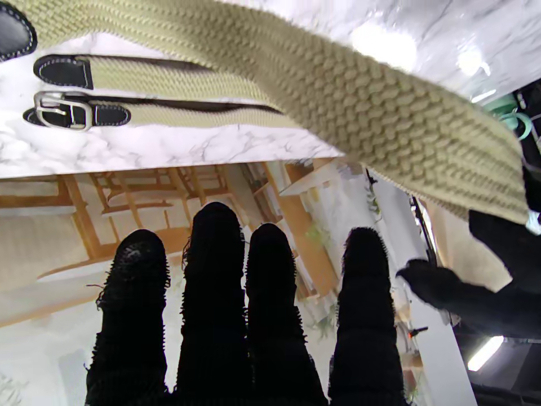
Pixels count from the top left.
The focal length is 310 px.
**how far away is the spot at pixel <282, 217> from the spot at pixel <316, 170>
[cm]**
about 32.9 cm

**Which of the spot at pixel <499, 58> or the spot at pixel <430, 332> is the shorter distance from the camera?**
the spot at pixel <499, 58>

**distance from camera to the spot at pixel <282, 217>? [cm]**
about 97.6 cm

